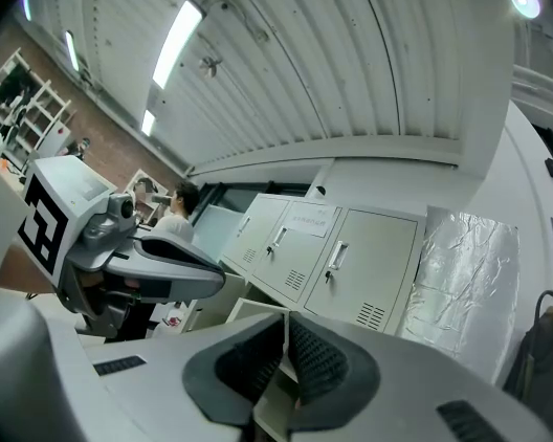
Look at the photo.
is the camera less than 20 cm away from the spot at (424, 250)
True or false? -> False
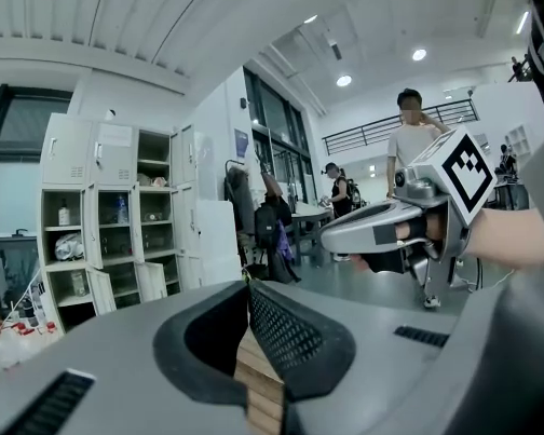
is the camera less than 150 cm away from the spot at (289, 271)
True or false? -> False
